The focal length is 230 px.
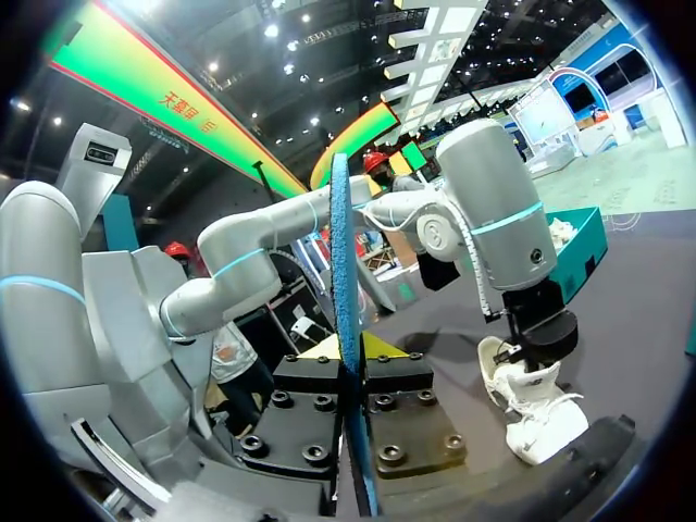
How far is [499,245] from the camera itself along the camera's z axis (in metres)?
0.203

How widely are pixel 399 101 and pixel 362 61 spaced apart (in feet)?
7.864

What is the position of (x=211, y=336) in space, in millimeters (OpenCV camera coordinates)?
(-390, 239, 517)

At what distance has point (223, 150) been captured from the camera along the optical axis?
532.0 cm

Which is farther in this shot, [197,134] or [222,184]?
[222,184]

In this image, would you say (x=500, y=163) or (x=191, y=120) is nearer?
(x=500, y=163)

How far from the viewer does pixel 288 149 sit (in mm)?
6773

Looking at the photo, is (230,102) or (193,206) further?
(193,206)

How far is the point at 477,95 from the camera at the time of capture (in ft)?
20.811

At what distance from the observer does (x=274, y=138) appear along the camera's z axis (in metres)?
6.126

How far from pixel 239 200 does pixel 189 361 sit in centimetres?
726.4

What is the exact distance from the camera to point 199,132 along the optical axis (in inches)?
169.82

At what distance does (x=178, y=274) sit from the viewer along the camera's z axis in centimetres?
49.6

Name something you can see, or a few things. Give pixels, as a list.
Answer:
- shoe (527, 413)
- insole (345, 273)

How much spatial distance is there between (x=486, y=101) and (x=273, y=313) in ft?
32.091

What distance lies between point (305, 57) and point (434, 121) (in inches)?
212.81

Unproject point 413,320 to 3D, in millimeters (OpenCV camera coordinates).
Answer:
(248, 287, 887)

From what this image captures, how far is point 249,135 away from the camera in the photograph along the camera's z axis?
533.2cm
